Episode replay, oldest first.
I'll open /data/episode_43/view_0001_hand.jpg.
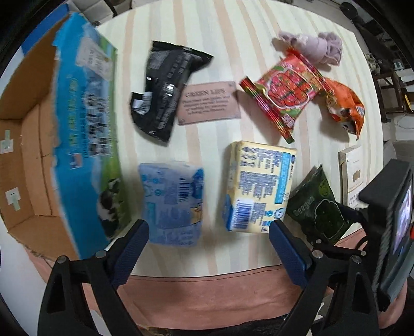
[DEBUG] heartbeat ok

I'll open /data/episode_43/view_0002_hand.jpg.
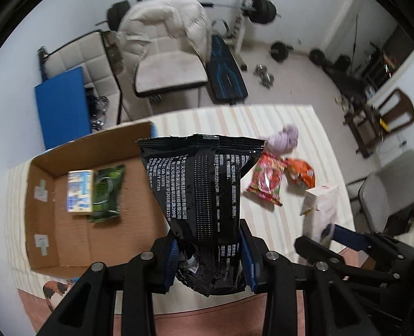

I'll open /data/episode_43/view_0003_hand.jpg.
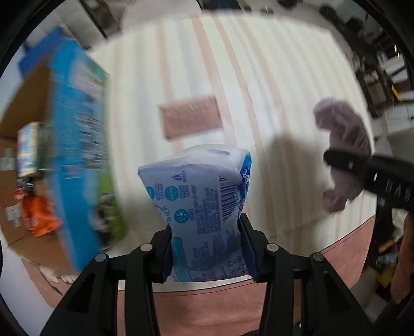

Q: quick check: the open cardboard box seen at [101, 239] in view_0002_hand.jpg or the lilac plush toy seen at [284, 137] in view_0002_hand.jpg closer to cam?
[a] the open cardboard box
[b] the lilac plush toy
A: a
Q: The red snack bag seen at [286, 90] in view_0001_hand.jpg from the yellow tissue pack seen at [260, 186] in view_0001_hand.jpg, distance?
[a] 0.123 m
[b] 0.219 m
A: a
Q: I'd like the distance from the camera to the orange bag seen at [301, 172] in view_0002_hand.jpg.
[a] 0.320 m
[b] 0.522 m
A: a
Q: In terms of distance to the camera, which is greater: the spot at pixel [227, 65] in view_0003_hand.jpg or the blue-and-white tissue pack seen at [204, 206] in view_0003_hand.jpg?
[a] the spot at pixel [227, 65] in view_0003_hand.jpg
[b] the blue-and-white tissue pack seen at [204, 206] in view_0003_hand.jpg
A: a
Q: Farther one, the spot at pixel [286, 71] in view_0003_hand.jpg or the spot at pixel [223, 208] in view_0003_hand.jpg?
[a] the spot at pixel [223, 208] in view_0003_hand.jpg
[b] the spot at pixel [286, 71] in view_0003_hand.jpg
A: b
